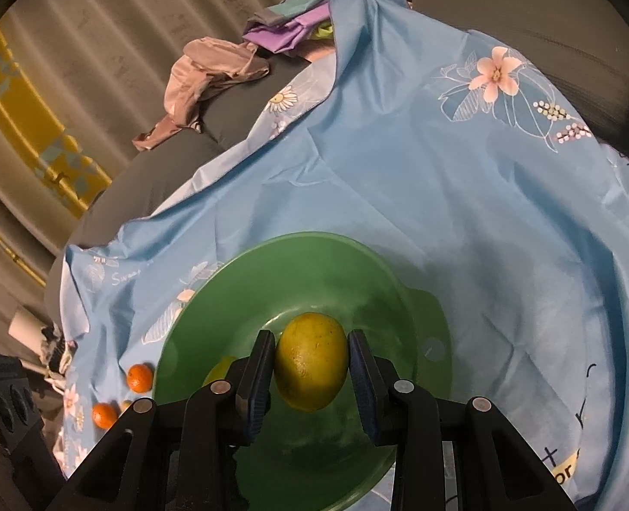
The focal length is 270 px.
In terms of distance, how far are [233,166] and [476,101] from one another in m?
0.461

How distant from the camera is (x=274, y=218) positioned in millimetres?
365

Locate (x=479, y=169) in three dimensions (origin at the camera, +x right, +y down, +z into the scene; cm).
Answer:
(19.9, -10.6, 26.4)

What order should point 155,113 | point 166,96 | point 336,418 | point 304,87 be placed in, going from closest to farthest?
point 336,418 < point 304,87 < point 166,96 < point 155,113

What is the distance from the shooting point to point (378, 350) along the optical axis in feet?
0.617

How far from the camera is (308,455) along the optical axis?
15.8 centimetres

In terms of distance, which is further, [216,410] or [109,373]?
[109,373]

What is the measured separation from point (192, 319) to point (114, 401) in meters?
0.292

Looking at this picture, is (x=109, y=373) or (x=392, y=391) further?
(x=109, y=373)

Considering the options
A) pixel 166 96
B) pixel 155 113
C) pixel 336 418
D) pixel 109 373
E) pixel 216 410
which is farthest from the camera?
pixel 155 113

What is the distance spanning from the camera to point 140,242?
19.78 inches

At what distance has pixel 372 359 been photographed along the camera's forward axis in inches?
3.52

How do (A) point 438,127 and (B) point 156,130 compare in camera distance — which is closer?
(A) point 438,127

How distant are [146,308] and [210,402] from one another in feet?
1.448

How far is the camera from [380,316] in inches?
7.62

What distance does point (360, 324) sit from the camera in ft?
0.683

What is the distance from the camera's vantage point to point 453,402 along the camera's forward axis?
2.70 inches

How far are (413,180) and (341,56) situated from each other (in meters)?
0.293

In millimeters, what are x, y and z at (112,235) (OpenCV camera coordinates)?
(-470, -54, 488)

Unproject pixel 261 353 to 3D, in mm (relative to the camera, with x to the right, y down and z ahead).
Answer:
(-21, 38, 96)

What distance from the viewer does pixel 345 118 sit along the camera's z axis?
43.4 cm

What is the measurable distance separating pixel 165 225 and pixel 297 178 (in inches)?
13.07

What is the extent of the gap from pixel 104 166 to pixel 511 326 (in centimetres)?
121.0
